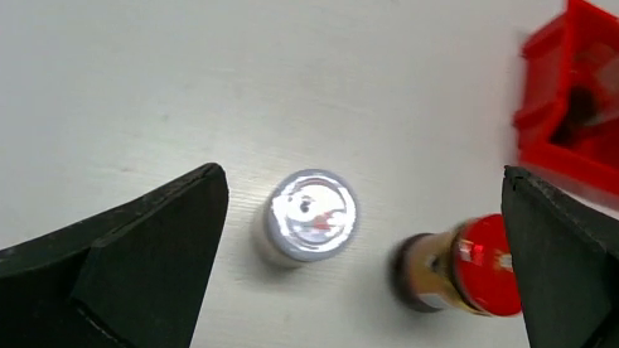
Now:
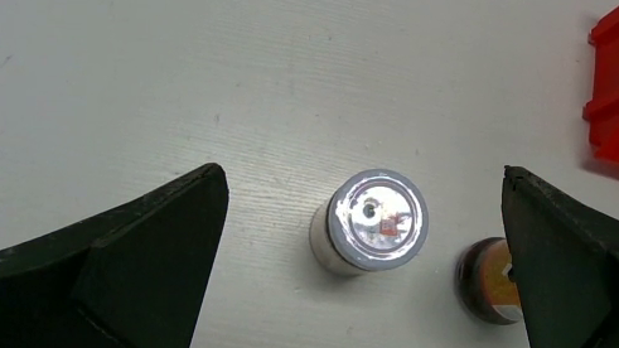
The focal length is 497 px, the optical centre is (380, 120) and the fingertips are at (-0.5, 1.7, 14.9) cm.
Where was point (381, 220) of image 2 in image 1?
[316, 216]
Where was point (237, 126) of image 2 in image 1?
[185, 127]
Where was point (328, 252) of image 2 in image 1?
[267, 246]
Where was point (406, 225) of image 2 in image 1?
[339, 220]
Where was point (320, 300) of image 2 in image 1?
[259, 290]
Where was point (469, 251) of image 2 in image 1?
[401, 245]
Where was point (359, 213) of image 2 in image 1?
[295, 209]
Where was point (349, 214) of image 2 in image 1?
[285, 210]
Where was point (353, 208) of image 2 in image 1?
[289, 204]
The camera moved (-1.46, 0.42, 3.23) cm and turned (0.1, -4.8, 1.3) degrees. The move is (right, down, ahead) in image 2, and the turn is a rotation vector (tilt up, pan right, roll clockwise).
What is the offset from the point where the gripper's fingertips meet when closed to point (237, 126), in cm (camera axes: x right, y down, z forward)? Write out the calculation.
Same point in image 1: (185, 127)
Lens distortion: small
Corrected for the turn = (185, 127) rotated by (-0.1, 4.8, -1.3) degrees = (232, 131)
Parallax in x = 232 − 237 = -5 px, too small to triangulate
Estimated depth ≈ 38.9 cm
Right of the camera = (x − centre x) × depth ÷ focal length = (237 − 380) × 38.9 ÷ 497 = -11.2 cm
Down from the camera = (y − centre y) × depth ÷ focal length = (126 − 120) × 38.9 ÷ 497 = 0.5 cm
Offset = (right, down, depth) − fingertips = (-11.2, 0.5, 38.9) − (-0.5, 1.7, 14.9) = (-10.7, -1.2, 24.0) cm
Between the fingers? no
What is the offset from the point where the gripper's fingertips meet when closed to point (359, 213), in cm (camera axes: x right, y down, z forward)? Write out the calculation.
Same point in image 1: (295, 209)
Lens distortion: small
Corrected for the turn = (295, 209) rotated by (-0.1, 4.8, -1.3) degrees = (339, 210)
Parallax in x = 339 − 359 = -20 px
Pixels from centre = 339 − 380 = -41 px
Depth = (focal length × move right − pixels from centre × move ahead) ÷ parallax = (497 × (-1.46) − (-41) × 3.23) ÷ (-20) = (-725.62 − (-132.43)) ÷ (-20) = -593.19 ÷ (-20) = 29.7 cm
Right of the camera = (x − centre x) × depth ÷ focal length = (359 − 380) × 29.7 ÷ 497 = -1.3 cm
Down from the camera = (y − centre y) × depth ÷ focal length = (213 − 120) × 29.7 ÷ 497 = 5.6 cm
Offset = (right, down, depth) − fingertips = (-1.3, 5.6, 29.7) − (-0.5, 1.7, 14.9) = (-0.8, 3.9, 14.8) cm
Between the fingers? no
